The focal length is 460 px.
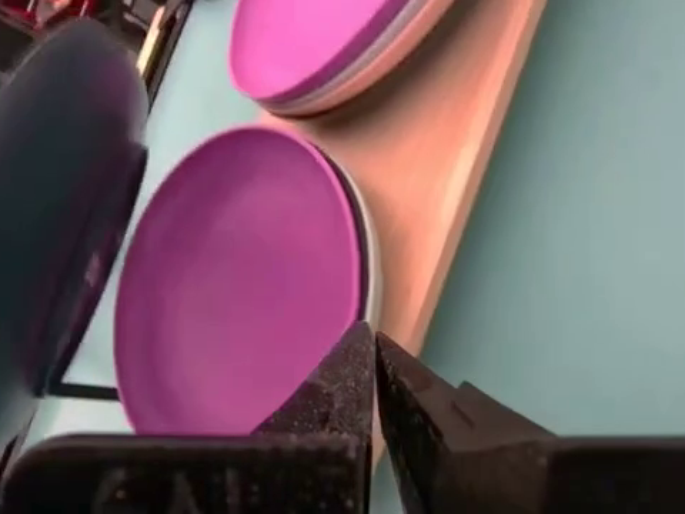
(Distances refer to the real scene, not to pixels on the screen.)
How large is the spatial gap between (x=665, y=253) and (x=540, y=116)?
95 mm

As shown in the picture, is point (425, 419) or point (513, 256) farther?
point (513, 256)

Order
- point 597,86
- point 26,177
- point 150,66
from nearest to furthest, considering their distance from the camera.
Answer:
1. point 26,177
2. point 597,86
3. point 150,66

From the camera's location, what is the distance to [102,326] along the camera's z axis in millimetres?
524

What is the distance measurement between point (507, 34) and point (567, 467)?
0.789ft

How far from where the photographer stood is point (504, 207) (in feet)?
0.82

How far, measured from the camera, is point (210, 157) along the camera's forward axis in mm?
269

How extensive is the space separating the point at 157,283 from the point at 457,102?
21.4cm

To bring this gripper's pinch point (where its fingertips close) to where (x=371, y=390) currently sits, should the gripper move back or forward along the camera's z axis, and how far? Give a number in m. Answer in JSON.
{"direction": "back", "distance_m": 0.033}

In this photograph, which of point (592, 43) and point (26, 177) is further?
point (592, 43)

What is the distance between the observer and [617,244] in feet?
0.70

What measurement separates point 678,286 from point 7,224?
0.25 metres

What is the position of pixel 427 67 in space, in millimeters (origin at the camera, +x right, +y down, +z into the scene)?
(47, -105, 259)

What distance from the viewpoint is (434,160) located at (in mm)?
240

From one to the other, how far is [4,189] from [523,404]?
228 mm

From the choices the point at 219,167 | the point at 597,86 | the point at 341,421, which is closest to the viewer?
the point at 341,421

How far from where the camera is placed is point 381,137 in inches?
10.56

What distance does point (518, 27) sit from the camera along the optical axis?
22.8 centimetres

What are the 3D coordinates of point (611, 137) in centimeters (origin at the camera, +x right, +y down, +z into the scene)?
(12.8, -5.7, 22.6)

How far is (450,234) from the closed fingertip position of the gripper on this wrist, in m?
0.13

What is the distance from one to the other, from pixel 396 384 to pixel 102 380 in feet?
1.67

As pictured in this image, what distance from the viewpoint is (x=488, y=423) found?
0.203 ft

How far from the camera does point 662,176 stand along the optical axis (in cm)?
20.8

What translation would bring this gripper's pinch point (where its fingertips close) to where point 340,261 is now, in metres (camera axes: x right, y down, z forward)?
(-0.006, -0.017, 0.108)

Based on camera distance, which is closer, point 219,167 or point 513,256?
point 513,256

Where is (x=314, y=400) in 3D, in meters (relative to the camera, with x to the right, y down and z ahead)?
(-0.004, 0.021, 0.068)

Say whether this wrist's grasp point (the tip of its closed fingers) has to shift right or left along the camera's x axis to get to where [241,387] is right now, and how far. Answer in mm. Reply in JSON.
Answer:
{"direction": "left", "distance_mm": 59}
